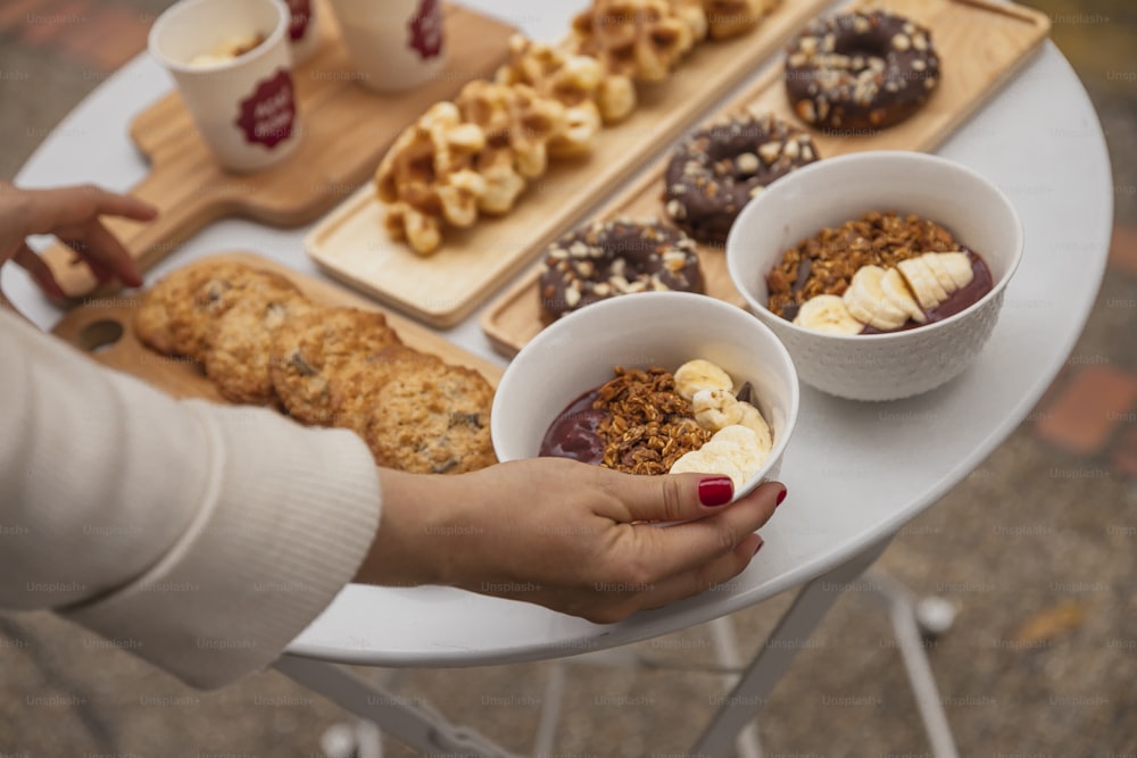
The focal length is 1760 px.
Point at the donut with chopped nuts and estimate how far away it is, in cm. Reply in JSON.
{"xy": [615, 264], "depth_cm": 97.2}
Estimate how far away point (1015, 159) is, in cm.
100.6
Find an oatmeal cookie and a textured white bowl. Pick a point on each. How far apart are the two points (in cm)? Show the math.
Oatmeal cookie: pixel (323, 357), depth ≈ 94.2 cm
Textured white bowl: pixel (642, 347), depth ≈ 87.6 cm
Offset across the image ≈ 16.8 cm
Depth offset = 94.2 - 87.6 = 6.6 cm
Total distance = sqrt(offset across the image^2 + depth offset^2) = sqrt(16.8^2 + 6.6^2) = 18.0 cm
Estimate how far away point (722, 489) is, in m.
0.77
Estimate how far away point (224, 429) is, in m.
0.73
